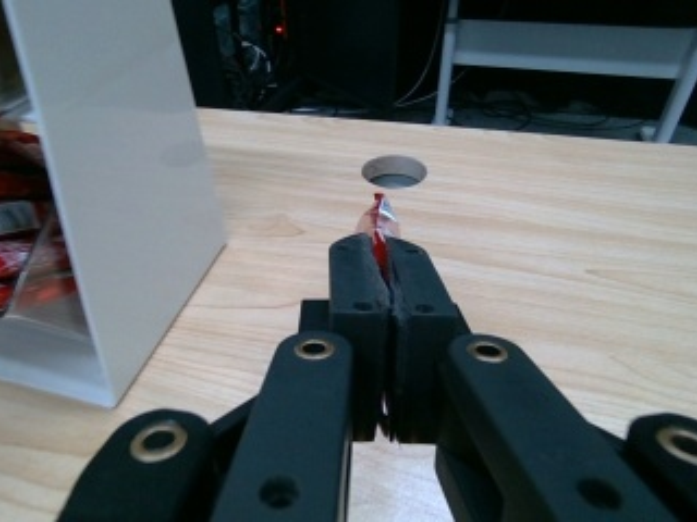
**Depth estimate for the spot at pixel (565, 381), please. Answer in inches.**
Approximately 8.8 in.

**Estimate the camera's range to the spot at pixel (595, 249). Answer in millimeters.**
Approximately 295 mm.

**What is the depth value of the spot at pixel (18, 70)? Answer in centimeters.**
Approximately 15.4 cm.

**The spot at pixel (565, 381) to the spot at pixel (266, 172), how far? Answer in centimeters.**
Approximately 25.6 cm.

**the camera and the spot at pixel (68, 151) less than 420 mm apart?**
Yes.

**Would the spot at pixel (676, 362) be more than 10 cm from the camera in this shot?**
Yes.

